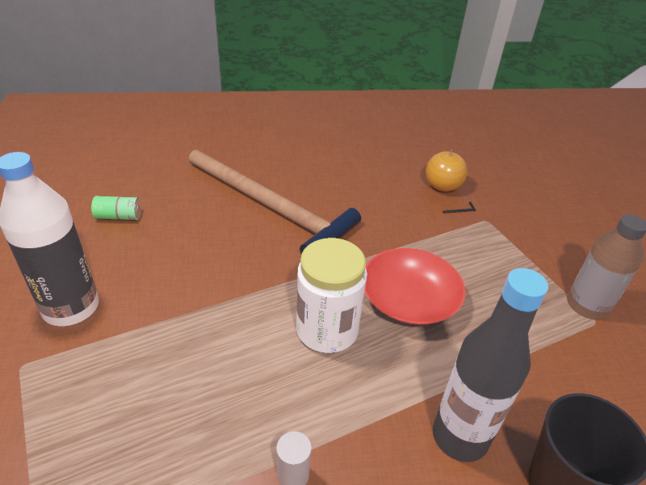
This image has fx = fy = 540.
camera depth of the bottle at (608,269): 25.3 inches
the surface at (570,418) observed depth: 20.4 inches
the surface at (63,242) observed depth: 22.8 inches
